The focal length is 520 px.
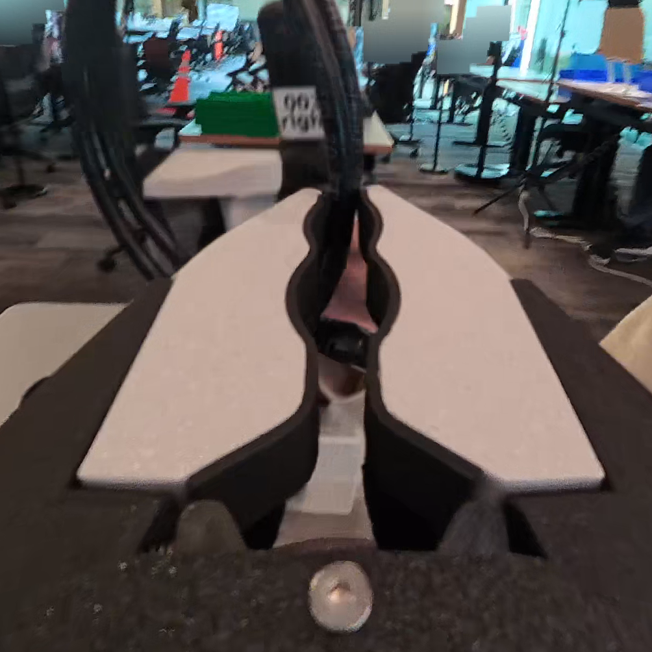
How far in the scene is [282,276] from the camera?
9.6 cm

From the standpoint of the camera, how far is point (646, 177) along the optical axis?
250.5cm

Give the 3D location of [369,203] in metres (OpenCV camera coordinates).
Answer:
(0.010, -0.029, 0.114)

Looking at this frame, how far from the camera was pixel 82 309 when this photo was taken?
0.825 metres

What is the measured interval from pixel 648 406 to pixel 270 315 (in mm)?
57

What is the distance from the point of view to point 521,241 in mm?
2931

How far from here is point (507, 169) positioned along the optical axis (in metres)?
3.965

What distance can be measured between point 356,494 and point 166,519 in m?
0.508

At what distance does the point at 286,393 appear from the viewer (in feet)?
0.252

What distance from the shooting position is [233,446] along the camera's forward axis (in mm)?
71

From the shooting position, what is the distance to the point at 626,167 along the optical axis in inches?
156.46

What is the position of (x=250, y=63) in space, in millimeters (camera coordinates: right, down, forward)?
(-438, -1545, 2839)

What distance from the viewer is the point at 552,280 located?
251.9 cm

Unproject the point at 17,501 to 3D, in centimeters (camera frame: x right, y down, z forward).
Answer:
(-3.5, 1.9, 6.7)
